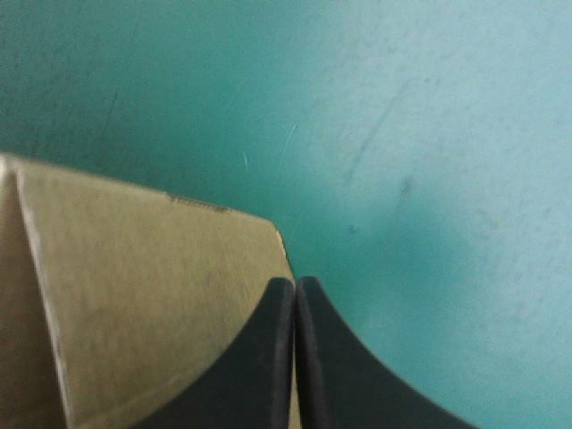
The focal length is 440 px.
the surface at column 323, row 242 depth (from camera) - 25.2 cm
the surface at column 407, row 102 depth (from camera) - 24.0 cm
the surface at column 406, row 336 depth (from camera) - 23.9 cm
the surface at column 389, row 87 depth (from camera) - 24.2 cm
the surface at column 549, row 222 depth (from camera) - 22.0 cm
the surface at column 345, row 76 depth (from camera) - 24.9 cm
